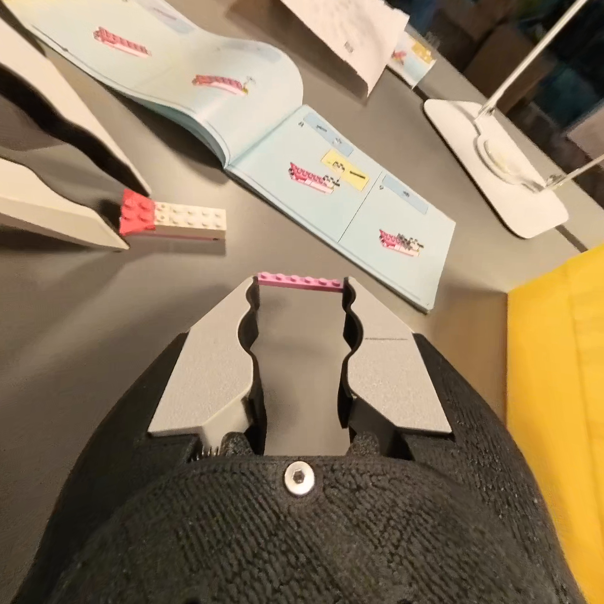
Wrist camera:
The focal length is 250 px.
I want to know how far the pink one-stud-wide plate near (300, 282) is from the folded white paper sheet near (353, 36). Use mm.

about 330 millimeters

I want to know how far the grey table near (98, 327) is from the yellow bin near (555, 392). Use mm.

about 282 millimeters

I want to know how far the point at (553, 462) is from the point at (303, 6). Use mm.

about 443 millimeters

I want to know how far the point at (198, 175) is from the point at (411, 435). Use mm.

about 201 millimeters

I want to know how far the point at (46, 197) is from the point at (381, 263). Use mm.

about 202 millimeters

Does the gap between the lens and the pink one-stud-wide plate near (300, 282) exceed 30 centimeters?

nope

